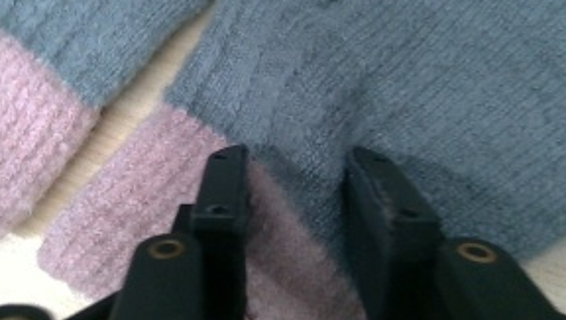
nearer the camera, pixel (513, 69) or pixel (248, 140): pixel (248, 140)
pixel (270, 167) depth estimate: 8.6 centimetres
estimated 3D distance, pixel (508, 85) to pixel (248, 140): 6.1 centimetres
